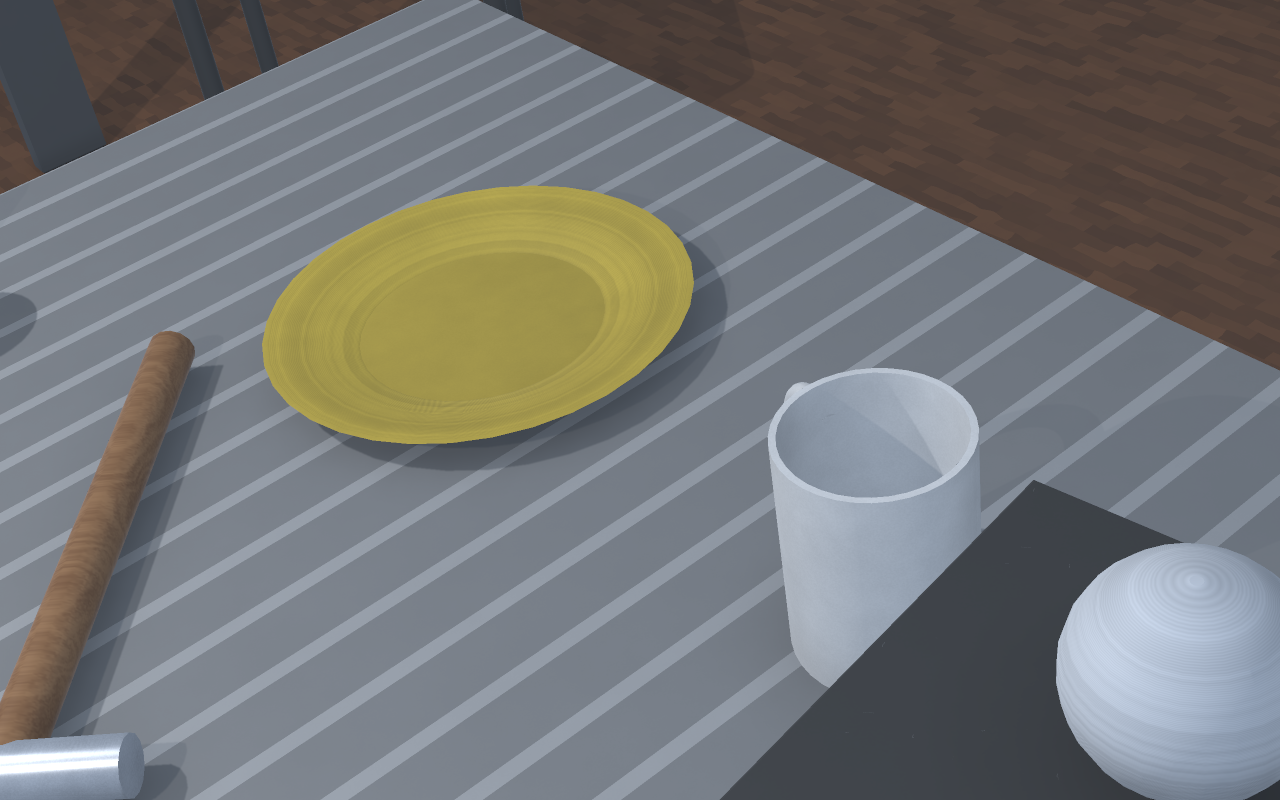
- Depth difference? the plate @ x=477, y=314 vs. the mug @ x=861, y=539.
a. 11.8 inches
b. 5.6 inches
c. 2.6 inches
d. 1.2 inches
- a
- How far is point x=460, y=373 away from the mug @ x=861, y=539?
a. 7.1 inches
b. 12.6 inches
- b
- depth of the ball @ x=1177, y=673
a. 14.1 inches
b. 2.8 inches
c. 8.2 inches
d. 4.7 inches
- a
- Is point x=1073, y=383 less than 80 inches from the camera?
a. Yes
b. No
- a
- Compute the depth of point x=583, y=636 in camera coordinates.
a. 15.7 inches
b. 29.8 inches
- b
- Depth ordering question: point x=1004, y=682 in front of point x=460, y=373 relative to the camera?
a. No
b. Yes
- b
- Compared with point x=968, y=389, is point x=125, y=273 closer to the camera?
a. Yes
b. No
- b
